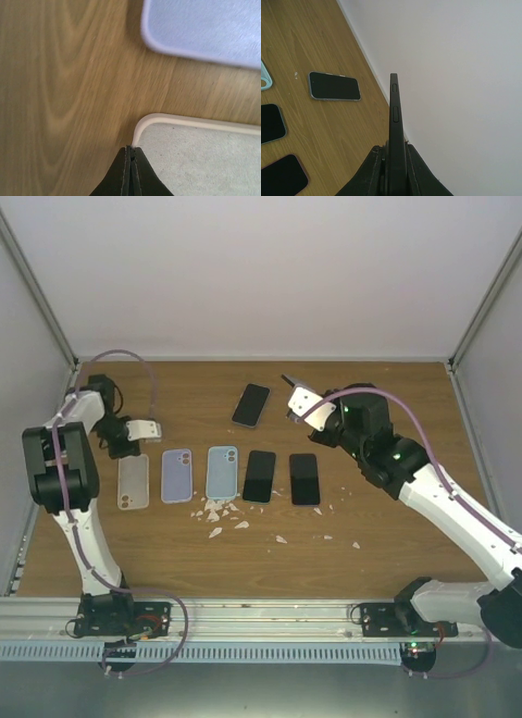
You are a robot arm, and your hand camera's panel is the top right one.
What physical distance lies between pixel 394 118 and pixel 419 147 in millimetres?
537

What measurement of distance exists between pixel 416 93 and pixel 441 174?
314 millimetres

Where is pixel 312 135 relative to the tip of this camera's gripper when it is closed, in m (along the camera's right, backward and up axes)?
(-0.177, -0.254, -0.047)

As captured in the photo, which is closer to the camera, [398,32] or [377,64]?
[398,32]

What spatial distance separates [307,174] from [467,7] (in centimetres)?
52.9

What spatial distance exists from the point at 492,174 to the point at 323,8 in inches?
29.39

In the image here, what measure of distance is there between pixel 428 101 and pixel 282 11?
1.564 feet

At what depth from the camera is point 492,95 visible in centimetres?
42.3

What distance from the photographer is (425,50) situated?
0.486 metres

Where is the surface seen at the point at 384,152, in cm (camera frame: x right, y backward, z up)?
(-0.4, -8.4, -2.9)

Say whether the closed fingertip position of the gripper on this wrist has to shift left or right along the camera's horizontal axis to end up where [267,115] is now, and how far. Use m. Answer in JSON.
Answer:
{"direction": "left", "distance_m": 0.233}

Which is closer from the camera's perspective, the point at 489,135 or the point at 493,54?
the point at 493,54

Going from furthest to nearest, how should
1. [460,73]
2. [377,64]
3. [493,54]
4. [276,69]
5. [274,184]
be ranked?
[377,64], [460,73], [493,54], [276,69], [274,184]

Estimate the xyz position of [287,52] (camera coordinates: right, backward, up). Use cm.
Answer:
(-24.9, -37.4, 11.0)

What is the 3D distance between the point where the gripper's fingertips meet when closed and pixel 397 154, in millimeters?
20

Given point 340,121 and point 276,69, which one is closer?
point 276,69

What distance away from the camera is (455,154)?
0.529m

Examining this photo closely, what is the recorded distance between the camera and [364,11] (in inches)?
22.11

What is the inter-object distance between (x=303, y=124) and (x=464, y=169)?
0.502m

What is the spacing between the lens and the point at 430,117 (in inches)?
21.27

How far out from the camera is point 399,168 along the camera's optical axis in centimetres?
7.1

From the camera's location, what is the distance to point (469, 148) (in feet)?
1.631

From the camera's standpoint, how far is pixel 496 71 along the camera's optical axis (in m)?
0.402

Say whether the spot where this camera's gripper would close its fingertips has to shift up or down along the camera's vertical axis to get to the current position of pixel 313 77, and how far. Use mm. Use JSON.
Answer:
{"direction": "up", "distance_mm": 84}

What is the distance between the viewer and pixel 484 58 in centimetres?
40.8

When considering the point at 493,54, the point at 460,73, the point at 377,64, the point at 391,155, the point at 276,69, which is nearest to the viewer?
the point at 391,155

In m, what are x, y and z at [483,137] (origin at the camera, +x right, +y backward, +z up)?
(0.269, -0.465, -0.114)
